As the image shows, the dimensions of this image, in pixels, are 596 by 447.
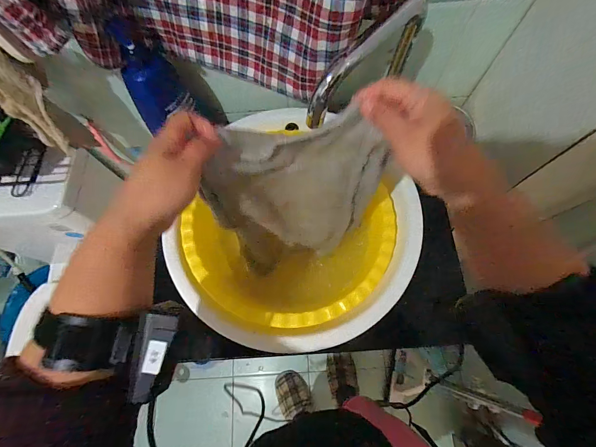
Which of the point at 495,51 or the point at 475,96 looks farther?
the point at 475,96

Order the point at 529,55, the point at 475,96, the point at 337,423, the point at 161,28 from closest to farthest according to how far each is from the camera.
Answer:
the point at 337,423, the point at 161,28, the point at 529,55, the point at 475,96

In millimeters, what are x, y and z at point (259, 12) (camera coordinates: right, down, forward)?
(-49, -270, 379)

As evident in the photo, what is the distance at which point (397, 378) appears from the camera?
3.624 feet

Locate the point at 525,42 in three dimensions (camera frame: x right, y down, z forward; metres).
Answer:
(0.363, -0.290, 0.474)

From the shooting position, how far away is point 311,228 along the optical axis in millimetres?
480

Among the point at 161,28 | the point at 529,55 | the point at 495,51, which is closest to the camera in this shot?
the point at 161,28

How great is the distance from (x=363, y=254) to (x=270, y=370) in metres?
0.856

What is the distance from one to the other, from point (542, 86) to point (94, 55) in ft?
2.158

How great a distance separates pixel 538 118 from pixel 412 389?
0.968 metres

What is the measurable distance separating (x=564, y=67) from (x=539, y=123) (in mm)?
81

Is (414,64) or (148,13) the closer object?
(148,13)

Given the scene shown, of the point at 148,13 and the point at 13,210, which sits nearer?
the point at 148,13

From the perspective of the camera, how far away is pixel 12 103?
1.359 ft

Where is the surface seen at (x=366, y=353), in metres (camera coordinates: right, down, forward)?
(0.262, 0.502, 1.143)

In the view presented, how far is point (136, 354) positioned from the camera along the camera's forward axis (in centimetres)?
22.0

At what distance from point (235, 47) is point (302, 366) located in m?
1.106

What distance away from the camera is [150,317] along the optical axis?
0.713ft

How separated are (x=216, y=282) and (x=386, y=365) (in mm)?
922

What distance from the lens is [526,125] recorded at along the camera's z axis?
50.3 centimetres

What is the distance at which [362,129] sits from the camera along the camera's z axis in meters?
0.278

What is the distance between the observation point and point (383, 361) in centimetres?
113.1

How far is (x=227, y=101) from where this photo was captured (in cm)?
63.3
